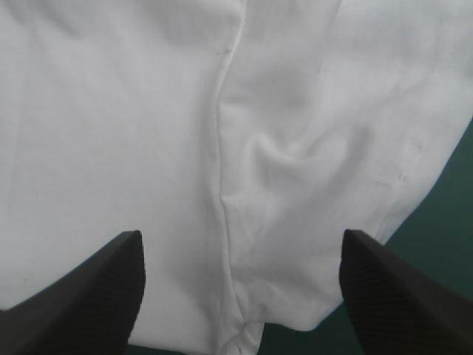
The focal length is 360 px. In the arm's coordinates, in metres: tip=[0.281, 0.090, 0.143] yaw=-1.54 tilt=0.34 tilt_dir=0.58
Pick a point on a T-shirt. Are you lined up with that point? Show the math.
T-shirt: pixel (240, 131)
Where the gripper would land: (261, 214)
Error right in the image ~ -0.012 m
Error up in the image ~ 0.042 m
Image right, in the arm's axes = (cos(yaw), sin(yaw)) = (cos(-1.54), sin(-1.54)) = (0.031, -1.000)
Image up, in the arm's axes = (-sin(yaw), cos(yaw)) = (1.000, 0.031)
Move = error right * image right + error up * image up = -0.012 * (0.031, -1.000) + 0.042 * (1.000, 0.031) = (0.042, 0.013) m
New position = tip + move = (0.281, 0.090) + (0.042, 0.013) = (0.323, 0.103) m
Length of the move = sqrt(0.042**2 + 0.013**2) = 0.044 m
Lined up (within 0.02 m)? 0.044 >= 0.02, so no
